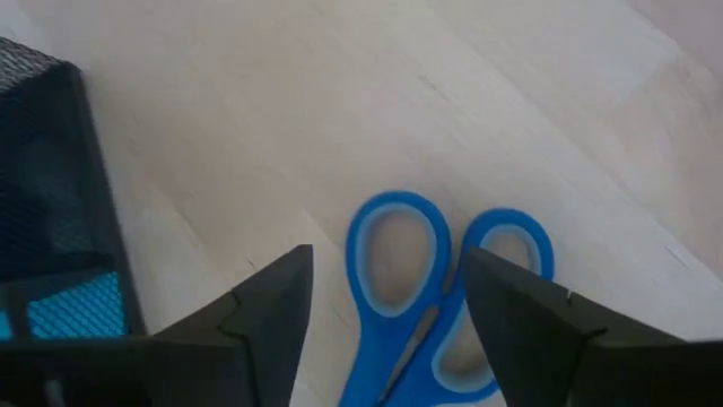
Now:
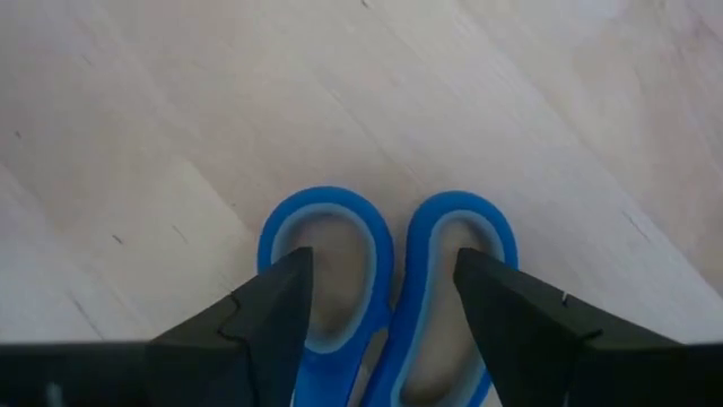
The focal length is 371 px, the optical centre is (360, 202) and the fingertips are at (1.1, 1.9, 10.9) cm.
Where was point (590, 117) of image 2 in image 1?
[627, 165]
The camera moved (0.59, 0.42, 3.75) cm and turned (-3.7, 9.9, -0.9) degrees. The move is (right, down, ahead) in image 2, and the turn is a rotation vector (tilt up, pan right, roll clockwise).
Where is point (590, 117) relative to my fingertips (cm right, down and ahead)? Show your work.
In image 1: (627, 165)
Lens distortion: small
With the camera's turn undone = (627, 165) rotated by (3.7, -9.9, 0.9) degrees = (542, 149)
Parallax in x = 542 − 590 = -48 px
Pixels from centre = 542 − 360 = 182 px
Depth = (focal length × move right − pixels from centre × move ahead) / parallax = (371 × 0.59 − 182 × 3.75) / (-48) = (218.89 − 682.5) / (-48) = -463.61 / (-48) = 9.7 cm
Right of the camera = (x − centre x) × depth / focal length = (590 − 360) × 9.7 / 371 = 6.0 cm
Down from the camera = (y − centre y) × depth / focal length = (117 − 202) × 9.7 / 371 = -2.2 cm
From the fingertips = (right, down, depth) − fingertips = (6.0, -2.2, 9.7) − (1.1, 1.9, 10.9) = (4.9, -4.1, -1.2) cm
Between the fingers? no
